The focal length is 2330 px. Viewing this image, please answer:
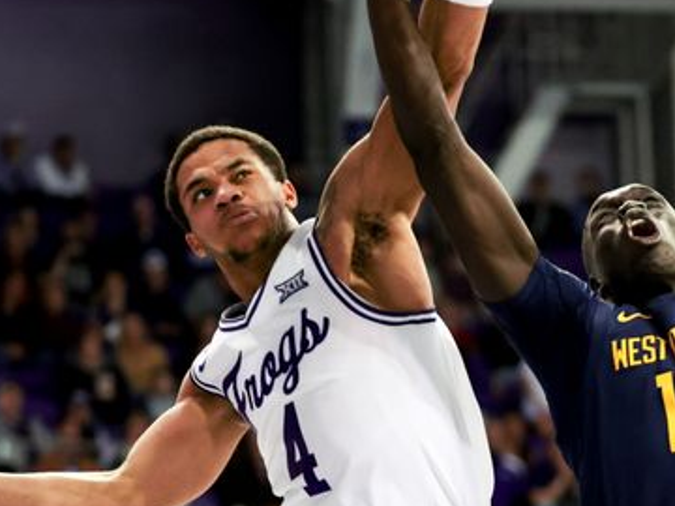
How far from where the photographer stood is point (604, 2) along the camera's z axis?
21291 mm

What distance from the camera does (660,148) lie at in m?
24.3

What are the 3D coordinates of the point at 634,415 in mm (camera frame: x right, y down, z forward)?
(668, 365, 5239)

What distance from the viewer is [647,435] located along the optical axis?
521cm

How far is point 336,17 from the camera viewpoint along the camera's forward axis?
23.5 m

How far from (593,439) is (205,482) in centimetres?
152

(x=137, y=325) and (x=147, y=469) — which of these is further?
(x=137, y=325)

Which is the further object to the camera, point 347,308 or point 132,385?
point 132,385

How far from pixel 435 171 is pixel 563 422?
0.67 meters

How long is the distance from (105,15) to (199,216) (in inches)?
733

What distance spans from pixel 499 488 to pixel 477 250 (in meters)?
12.2

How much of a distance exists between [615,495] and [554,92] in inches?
719

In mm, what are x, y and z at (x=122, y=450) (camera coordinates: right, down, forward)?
(-1484, 1368, 16234)

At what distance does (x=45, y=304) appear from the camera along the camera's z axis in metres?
18.7

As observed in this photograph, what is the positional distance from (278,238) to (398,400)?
590 millimetres

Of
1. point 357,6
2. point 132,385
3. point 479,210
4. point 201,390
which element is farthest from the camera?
point 357,6

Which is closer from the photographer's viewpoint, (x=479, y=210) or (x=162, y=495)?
(x=479, y=210)

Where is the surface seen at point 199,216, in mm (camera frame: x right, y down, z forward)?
(-356, -95, 6044)

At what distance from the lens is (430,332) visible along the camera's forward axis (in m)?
5.76

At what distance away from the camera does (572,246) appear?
842 inches

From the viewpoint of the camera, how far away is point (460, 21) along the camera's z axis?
5727 mm

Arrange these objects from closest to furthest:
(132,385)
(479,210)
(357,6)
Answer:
(479,210), (132,385), (357,6)

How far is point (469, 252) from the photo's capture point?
5412 mm
